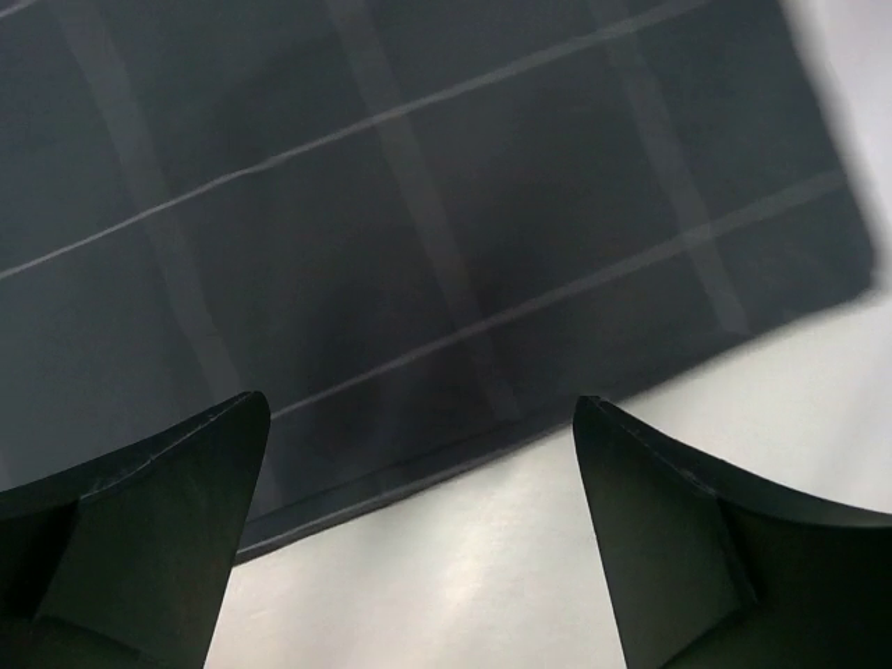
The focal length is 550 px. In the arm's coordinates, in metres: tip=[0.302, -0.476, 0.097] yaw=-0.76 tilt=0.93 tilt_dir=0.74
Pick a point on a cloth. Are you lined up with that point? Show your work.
Cloth: pixel (418, 209)
Where the gripper would land if lowered vertically: (410, 394)
Error right in the image ≈ 0.002 m
Error up in the image ≈ 0.070 m
Image right, in the arm's axes = (cos(yaw), sin(yaw)) = (cos(-0.76), sin(-0.76)) = (0.725, -0.689)
Image up, in the arm's axes = (-sin(yaw), cos(yaw)) = (0.689, 0.725)
Move = error right · image right + error up · image up = 0.002 · (0.725, -0.689) + 0.070 · (0.689, 0.725) = (0.050, 0.049) m
Target = tip + move = (0.302, -0.476) + (0.050, 0.049) = (0.352, -0.427) m
Distance to move = √(0.050² + 0.049²) = 0.070 m
Lined up (within 0.02 m)? 0.070 ≥ 0.02, so no
